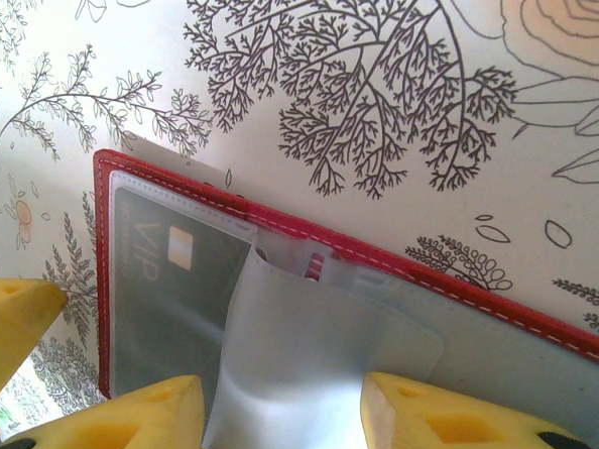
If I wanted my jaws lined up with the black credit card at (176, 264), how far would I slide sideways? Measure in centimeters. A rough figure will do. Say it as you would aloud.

Left three centimetres

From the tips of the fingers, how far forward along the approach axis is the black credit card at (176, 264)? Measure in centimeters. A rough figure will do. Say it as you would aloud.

Three centimetres

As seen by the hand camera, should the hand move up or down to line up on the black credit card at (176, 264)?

Up

